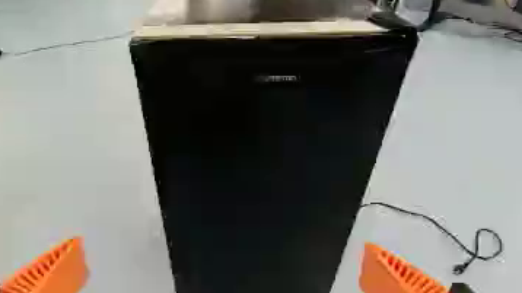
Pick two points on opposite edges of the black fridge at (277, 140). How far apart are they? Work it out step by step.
Real size ≈ 46.1 cm
Endpoints: (149, 145), (384, 136)
Size in the image = √((384 − 149)² + (145 − 136)²) = 235 px
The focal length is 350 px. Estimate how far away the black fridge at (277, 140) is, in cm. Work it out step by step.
Distance = focal length × real size / size in the image = 350 × 46.1 / 235 = 68.7 cm
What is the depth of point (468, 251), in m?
1.23
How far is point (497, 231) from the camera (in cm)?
130.7
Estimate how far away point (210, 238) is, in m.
0.86
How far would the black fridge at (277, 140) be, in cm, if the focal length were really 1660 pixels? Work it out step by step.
Distance = focal length × real size / size in the image = 1660 × 46.1 / 235 = 325.6 cm
